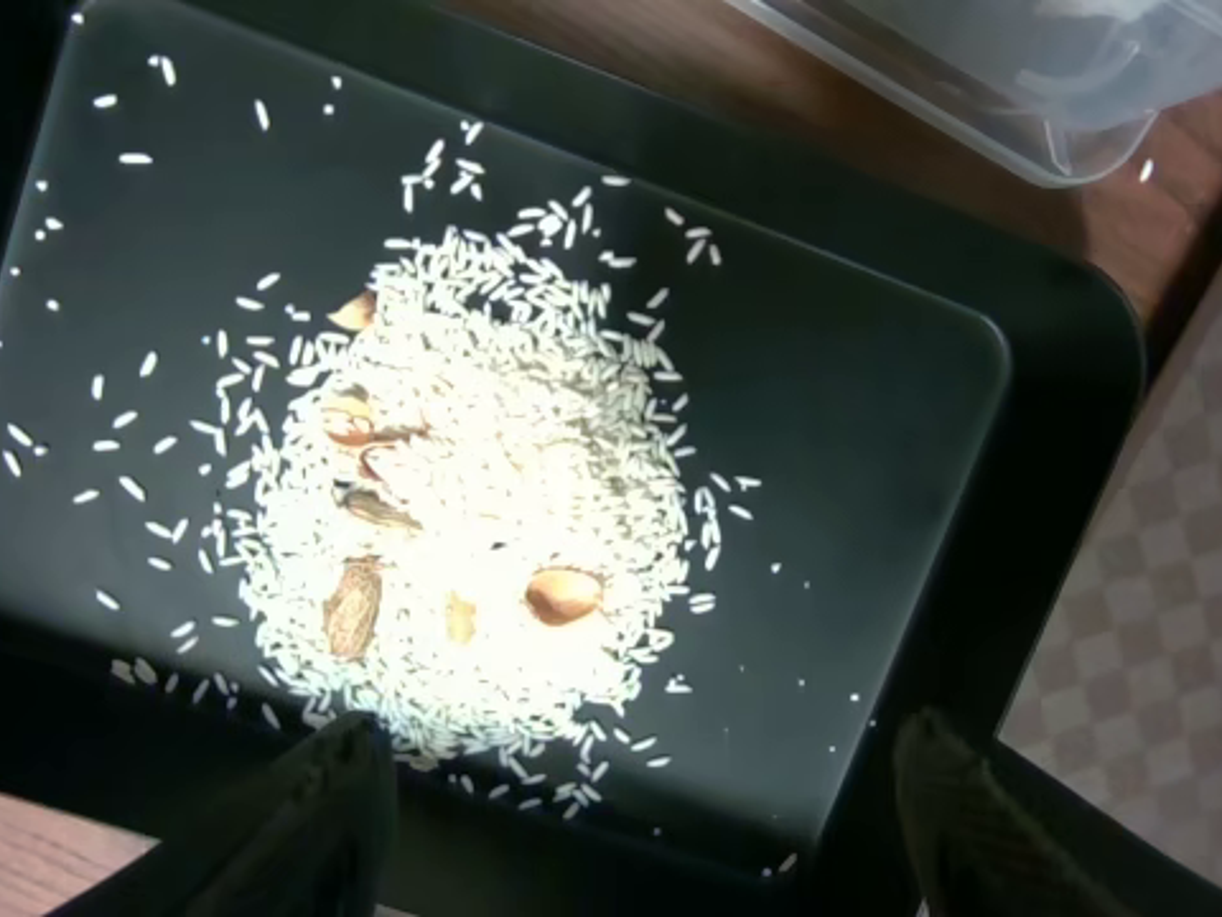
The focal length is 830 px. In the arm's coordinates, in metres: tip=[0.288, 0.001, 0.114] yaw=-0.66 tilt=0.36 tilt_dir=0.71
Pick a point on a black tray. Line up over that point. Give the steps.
Black tray: at (14, 727)
Where the gripper would land: (602, 545)
Error right in the picture ≈ -0.140 m
Error up in the picture ≈ -0.042 m
Picture right, in the arm's axes = (cos(yaw), sin(yaw)) = (cos(-0.66), sin(-0.66)) = (0.790, -0.613)
Picture up, in the arm's axes = (-sin(yaw), cos(yaw)) = (0.613, 0.790)
Move = error right * picture right + error up * picture up = -0.140 * (0.790, -0.613) + (-0.042) * (0.613, 0.790) = (-0.136, 0.053) m
New position = tip + move = (0.288, 0.001) + (-0.136, 0.053) = (0.152, 0.054) m
Length of the move = sqrt((-0.136)^2 + 0.053^2) = 0.146 m
Lined up already (within 0.02 m)? 0.146 >= 0.02, so no
